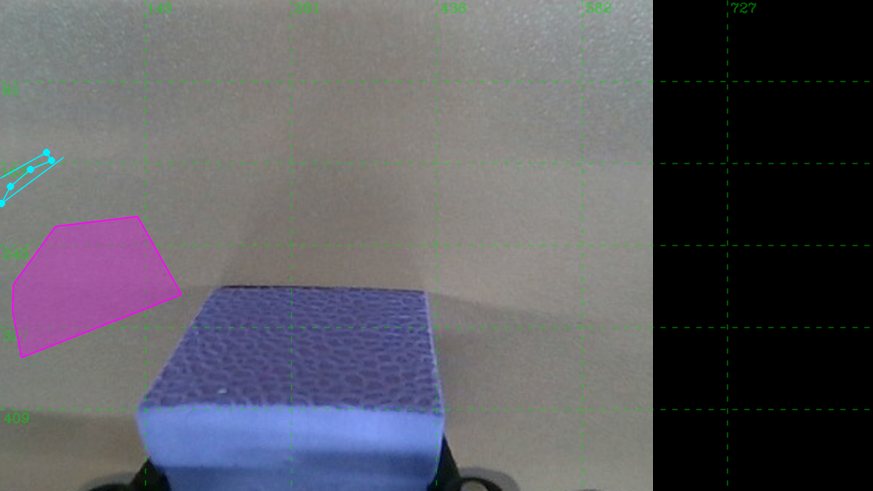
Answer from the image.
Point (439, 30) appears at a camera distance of 14.8 cm.
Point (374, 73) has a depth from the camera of 15.3 cm.
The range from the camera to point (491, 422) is 18.2 cm.
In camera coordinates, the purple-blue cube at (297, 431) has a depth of 11.2 cm.
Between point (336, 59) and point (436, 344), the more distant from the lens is point (436, 344).
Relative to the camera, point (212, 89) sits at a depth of 15.9 cm.
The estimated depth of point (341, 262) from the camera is 17.1 cm.
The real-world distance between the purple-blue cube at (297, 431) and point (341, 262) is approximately 6.6 cm.
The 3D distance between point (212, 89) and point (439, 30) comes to 6.0 cm.
